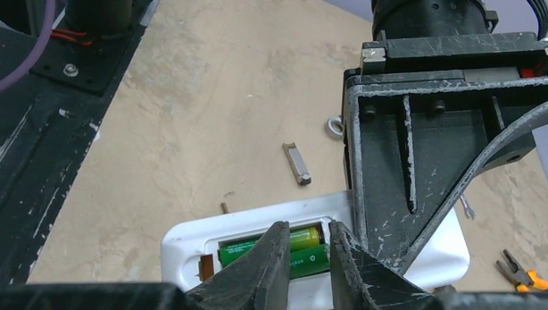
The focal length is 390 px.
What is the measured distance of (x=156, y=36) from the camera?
503mm

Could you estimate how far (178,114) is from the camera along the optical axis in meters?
0.448

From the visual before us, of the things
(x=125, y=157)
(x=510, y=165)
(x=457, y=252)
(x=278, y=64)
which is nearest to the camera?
(x=457, y=252)

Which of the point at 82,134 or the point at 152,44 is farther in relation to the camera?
the point at 152,44

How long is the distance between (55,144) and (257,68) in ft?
0.854

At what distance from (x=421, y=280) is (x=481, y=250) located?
0.416 m

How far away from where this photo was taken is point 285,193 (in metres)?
0.439

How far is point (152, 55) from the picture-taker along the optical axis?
482mm

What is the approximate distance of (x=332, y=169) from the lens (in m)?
0.484

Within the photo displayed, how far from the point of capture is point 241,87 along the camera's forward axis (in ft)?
1.660

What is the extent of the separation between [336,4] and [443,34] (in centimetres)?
58.7

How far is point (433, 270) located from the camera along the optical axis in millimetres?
153

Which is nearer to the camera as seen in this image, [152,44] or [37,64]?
[37,64]

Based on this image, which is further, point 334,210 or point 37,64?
point 37,64

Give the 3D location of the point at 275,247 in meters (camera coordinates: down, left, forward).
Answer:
(0.026, -0.001, 0.109)

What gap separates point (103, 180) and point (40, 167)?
2.08 inches

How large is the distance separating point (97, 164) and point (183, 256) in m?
0.253

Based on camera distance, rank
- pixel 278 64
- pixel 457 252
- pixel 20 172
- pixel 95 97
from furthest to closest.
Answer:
pixel 278 64
pixel 95 97
pixel 20 172
pixel 457 252

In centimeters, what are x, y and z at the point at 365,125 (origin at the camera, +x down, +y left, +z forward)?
(-1.3, -4.0, 16.7)

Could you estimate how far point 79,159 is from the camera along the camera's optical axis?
1.259 ft

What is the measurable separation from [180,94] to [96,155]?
12.1 centimetres

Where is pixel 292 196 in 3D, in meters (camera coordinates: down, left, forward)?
(0.047, -0.022, 0.440)

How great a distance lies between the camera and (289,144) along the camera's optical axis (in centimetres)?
48.2
